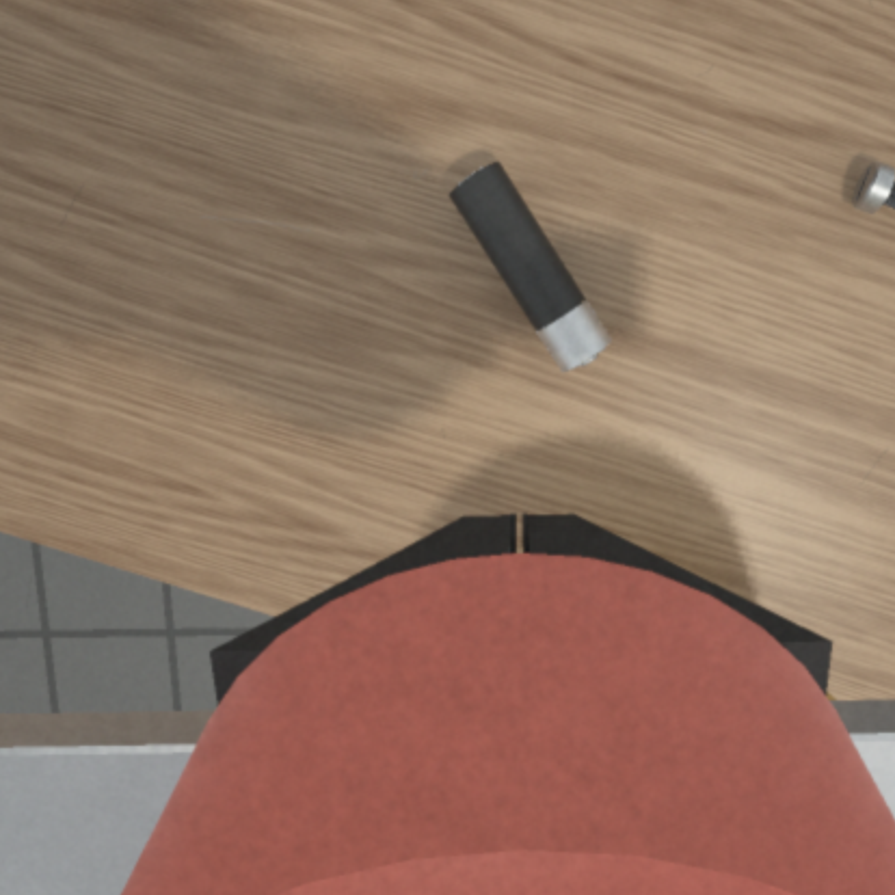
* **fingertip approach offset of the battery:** 70 mm.
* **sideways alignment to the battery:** Right 3 mm.
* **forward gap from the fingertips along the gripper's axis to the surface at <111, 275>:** 86 mm.
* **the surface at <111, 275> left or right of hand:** Left.
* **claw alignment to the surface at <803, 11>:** Right 67 mm, up 88 mm.
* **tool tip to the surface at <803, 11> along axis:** 92 mm.
